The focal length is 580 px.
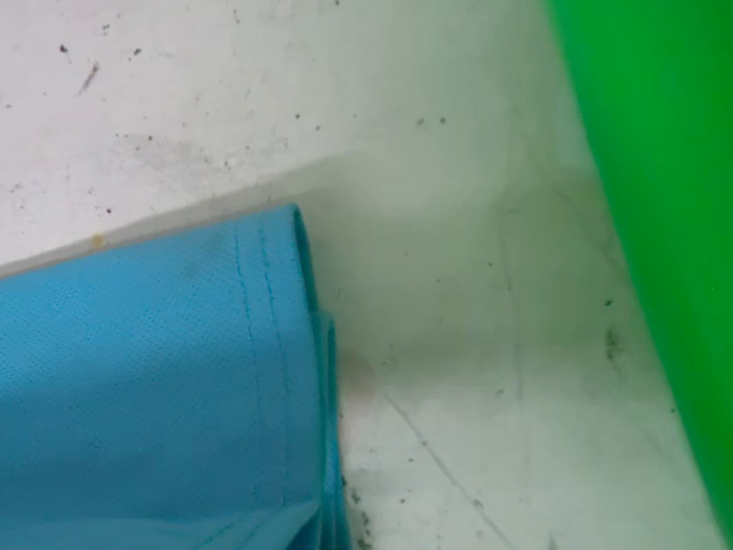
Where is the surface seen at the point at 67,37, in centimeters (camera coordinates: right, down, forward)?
(-10.2, -7.6, 18.5)

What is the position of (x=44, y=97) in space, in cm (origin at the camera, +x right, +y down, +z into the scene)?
(-11.1, -5.7, 18.4)

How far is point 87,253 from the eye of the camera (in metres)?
0.178

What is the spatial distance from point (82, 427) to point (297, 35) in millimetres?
133

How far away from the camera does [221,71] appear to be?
0.180 metres

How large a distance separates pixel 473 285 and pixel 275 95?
7.9 centimetres

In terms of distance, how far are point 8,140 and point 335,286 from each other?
0.125 metres

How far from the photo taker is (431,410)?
169 millimetres

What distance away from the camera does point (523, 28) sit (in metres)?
0.176

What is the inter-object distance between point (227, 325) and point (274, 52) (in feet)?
0.259

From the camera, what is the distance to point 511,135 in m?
0.173

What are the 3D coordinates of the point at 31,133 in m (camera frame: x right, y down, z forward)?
(-0.116, -0.047, 0.183)

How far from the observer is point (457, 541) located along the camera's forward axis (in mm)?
166

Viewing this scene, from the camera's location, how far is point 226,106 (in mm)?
179

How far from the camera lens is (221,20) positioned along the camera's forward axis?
182 millimetres

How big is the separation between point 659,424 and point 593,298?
3.4 cm

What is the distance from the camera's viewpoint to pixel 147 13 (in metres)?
0.184

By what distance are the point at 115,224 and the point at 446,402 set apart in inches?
4.55
